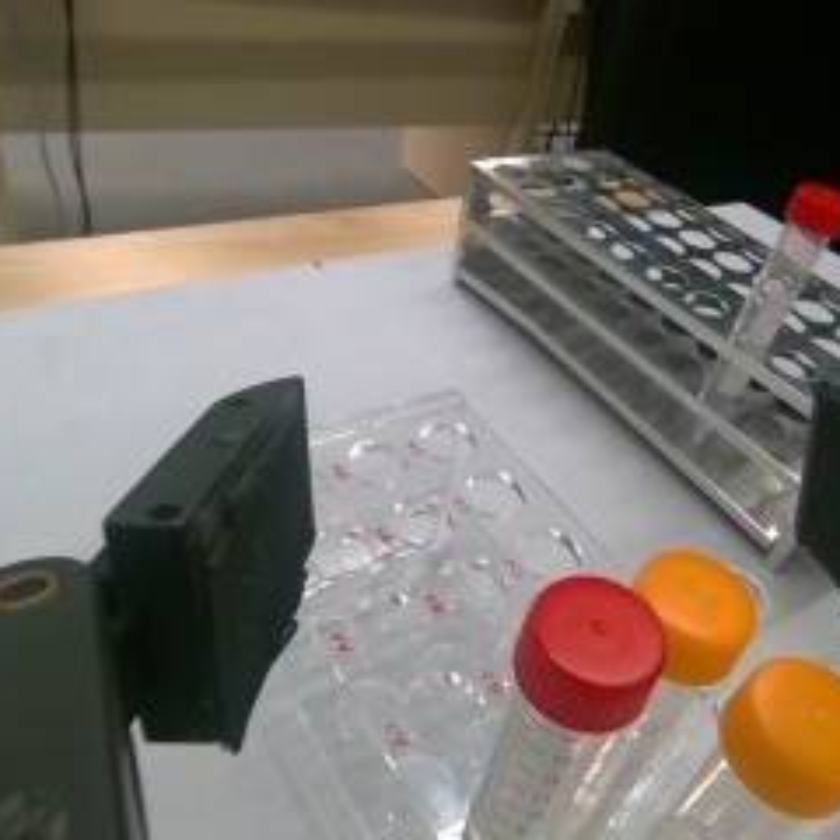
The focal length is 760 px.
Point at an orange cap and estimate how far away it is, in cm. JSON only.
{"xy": [698, 596], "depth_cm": 12.4}
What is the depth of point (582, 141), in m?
1.55
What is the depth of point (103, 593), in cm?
6.8
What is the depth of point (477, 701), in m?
0.16
